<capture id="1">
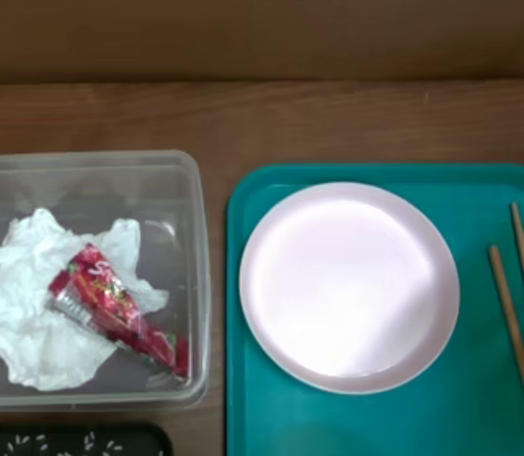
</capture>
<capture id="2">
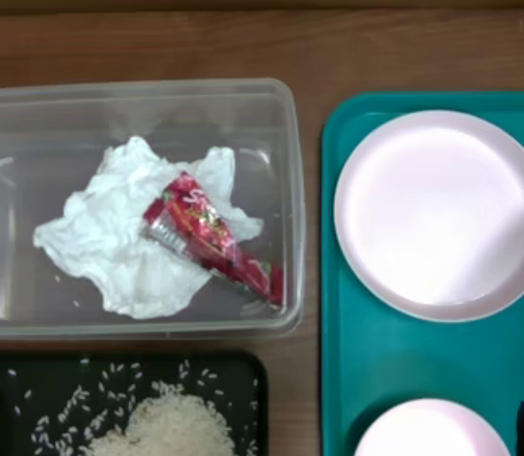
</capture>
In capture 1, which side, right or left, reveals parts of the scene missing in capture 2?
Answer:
right
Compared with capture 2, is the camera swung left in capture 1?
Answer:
no
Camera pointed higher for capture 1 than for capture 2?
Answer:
yes
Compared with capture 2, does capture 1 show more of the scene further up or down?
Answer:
up
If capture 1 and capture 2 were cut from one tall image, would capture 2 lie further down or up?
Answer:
down
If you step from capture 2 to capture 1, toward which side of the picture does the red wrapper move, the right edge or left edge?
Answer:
left edge
